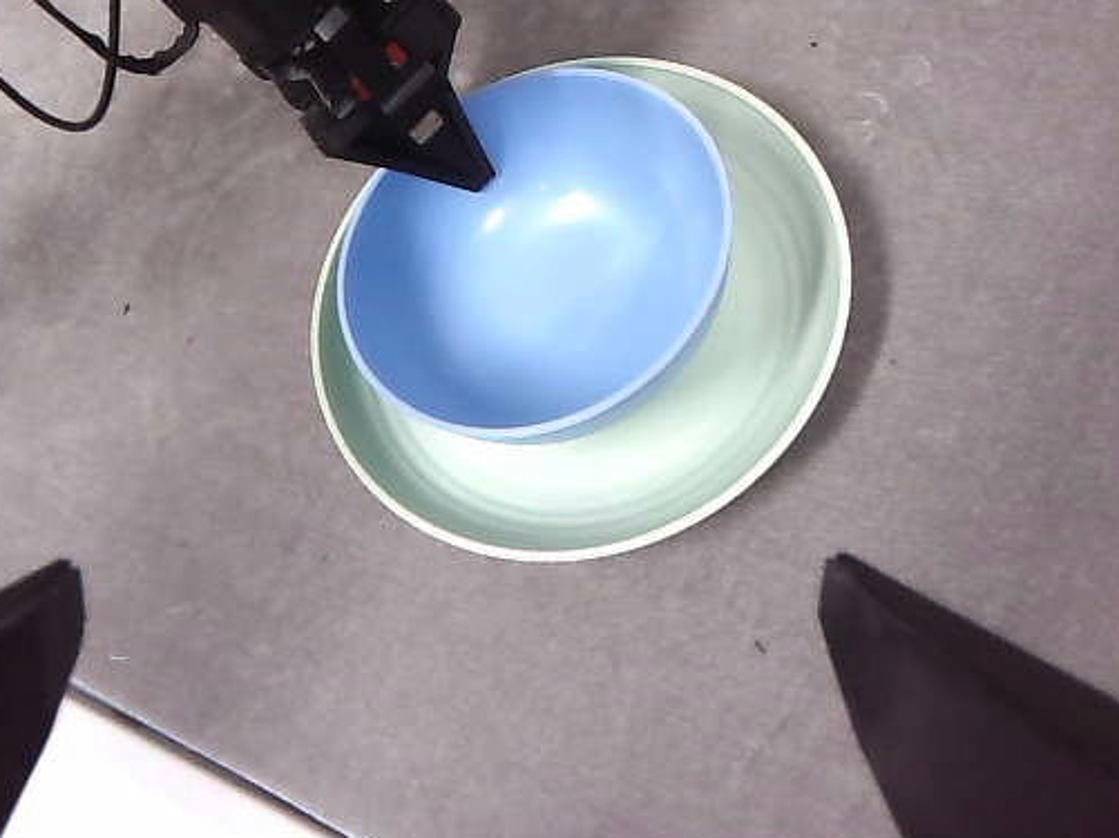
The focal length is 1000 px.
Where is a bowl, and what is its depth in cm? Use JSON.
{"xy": [534, 251], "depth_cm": 39.2}
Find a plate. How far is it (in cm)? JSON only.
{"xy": [747, 396], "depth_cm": 34.6}
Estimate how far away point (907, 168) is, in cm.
36.3
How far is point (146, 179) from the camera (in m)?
0.496
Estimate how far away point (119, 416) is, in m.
0.446
